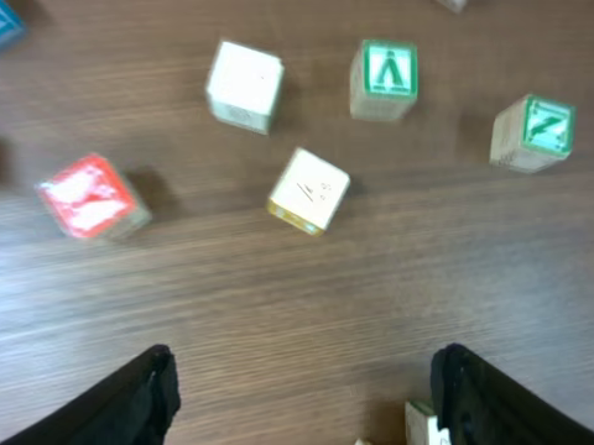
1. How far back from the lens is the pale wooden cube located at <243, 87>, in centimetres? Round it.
About 20 centimetres.
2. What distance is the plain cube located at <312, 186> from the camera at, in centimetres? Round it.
About 20 centimetres.
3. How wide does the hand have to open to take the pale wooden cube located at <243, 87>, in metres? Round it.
About 0.04 metres.
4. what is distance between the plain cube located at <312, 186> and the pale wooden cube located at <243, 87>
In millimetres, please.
About 61 millimetres.
